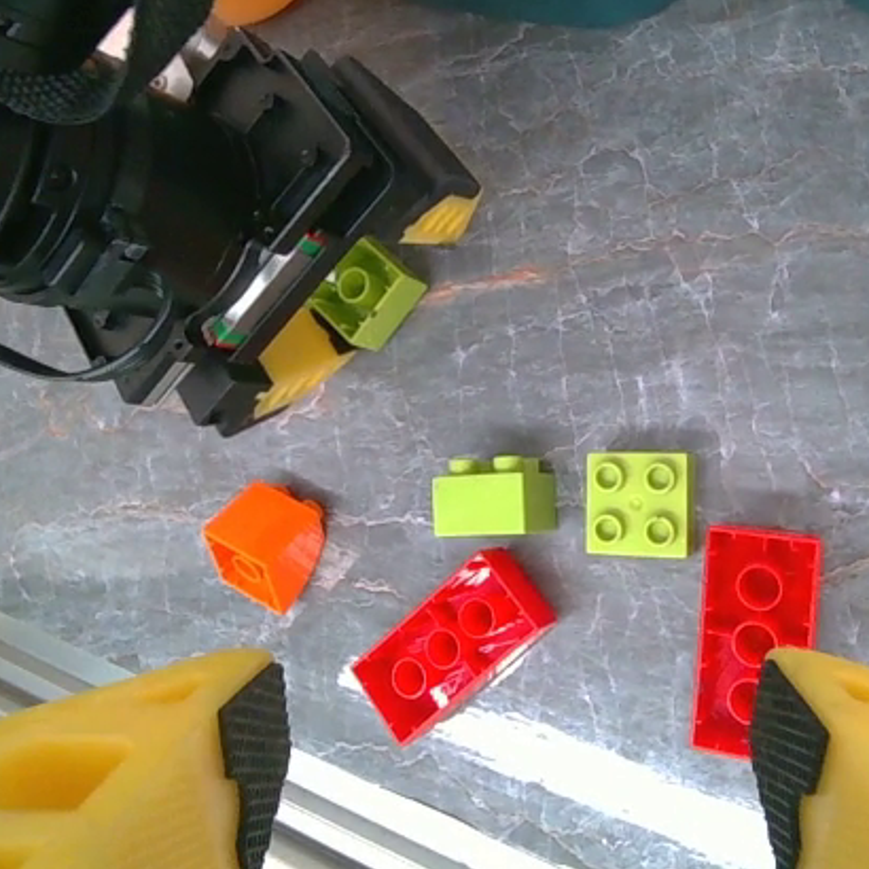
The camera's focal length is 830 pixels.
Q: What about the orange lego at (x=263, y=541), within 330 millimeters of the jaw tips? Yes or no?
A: yes
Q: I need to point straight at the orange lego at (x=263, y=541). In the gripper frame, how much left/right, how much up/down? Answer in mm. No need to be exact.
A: left: 90 millimeters, down: 110 millimeters
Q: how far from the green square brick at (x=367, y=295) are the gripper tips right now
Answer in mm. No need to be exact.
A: approx. 217 millimeters
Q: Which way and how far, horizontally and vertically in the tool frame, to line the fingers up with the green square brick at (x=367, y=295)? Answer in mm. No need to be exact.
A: left: 53 millimeters, down: 31 millimeters
